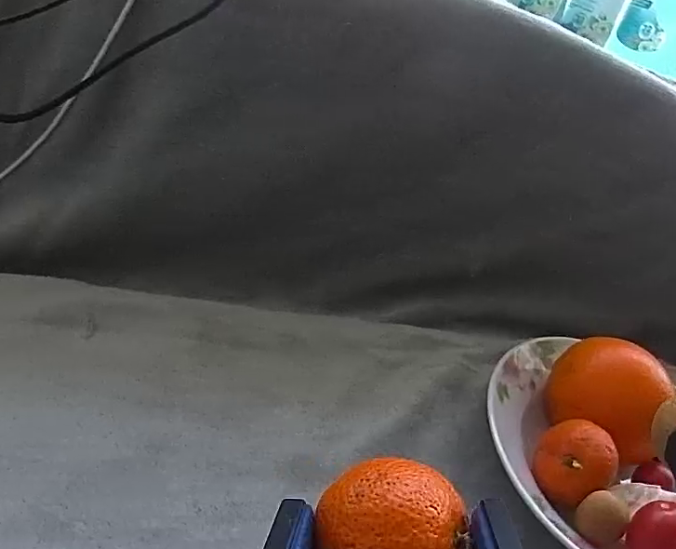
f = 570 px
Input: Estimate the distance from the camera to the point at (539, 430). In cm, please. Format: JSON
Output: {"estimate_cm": 27.7}
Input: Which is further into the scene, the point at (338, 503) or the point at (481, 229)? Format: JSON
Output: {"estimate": "point at (481, 229)"}
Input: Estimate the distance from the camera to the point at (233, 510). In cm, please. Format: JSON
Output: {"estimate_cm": 20.6}
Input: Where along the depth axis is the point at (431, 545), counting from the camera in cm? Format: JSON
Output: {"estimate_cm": 10.1}
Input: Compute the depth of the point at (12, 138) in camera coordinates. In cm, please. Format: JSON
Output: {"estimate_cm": 28.0}
